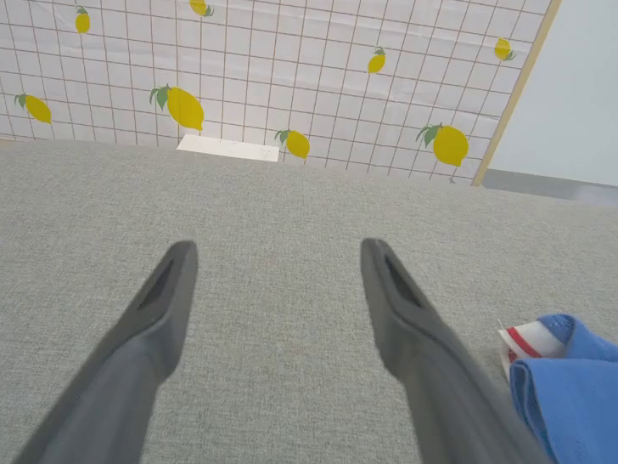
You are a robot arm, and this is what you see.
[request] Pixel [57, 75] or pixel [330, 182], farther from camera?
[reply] pixel [57, 75]
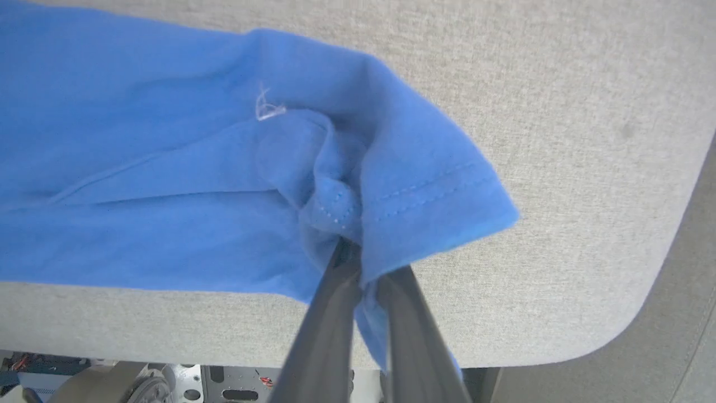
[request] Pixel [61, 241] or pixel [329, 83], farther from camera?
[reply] pixel [61, 241]
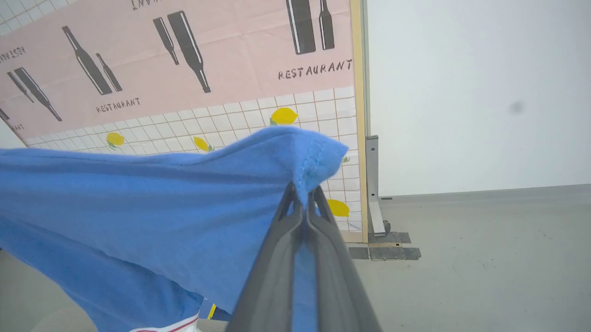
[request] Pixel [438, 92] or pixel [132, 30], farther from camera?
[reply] pixel [438, 92]
